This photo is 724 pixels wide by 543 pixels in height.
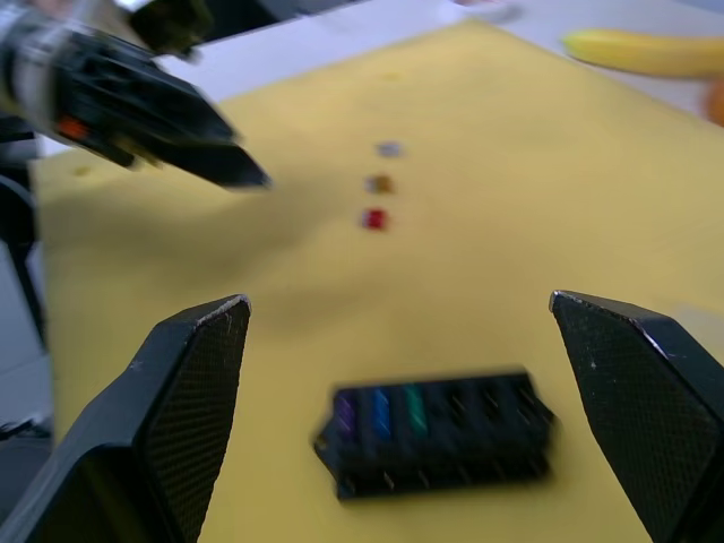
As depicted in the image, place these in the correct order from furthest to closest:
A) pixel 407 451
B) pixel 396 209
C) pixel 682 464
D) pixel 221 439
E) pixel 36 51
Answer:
pixel 396 209, pixel 36 51, pixel 407 451, pixel 221 439, pixel 682 464

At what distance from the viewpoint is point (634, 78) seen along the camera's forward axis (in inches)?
17.18

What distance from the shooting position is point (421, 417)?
179 millimetres

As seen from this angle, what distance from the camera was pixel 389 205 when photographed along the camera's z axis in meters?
0.31

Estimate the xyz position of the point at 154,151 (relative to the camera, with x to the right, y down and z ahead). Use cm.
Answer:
(-11.1, -6.2, 23.2)

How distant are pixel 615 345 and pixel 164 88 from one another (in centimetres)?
21.2

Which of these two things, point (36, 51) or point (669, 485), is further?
point (36, 51)

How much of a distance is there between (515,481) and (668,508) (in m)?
0.13

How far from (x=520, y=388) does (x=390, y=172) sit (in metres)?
0.20

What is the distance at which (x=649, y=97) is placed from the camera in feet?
1.30

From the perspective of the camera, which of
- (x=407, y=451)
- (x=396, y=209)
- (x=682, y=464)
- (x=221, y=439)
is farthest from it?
(x=396, y=209)

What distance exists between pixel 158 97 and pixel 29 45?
2.95 inches

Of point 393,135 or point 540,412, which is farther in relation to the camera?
point 393,135

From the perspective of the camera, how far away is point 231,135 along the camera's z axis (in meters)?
0.21

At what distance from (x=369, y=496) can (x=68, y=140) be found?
9.01 inches

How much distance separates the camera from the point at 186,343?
2.77 inches

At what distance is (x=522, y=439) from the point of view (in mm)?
170

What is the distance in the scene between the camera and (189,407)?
0.07 metres

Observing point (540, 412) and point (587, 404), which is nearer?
point (587, 404)

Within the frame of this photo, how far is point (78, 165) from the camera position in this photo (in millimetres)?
373

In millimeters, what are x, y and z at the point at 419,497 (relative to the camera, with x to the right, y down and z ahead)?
(23, 96, 184)

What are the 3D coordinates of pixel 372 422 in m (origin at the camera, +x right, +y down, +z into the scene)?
(0.004, 0.062, 0.178)

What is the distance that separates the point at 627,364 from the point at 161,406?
7.5 cm
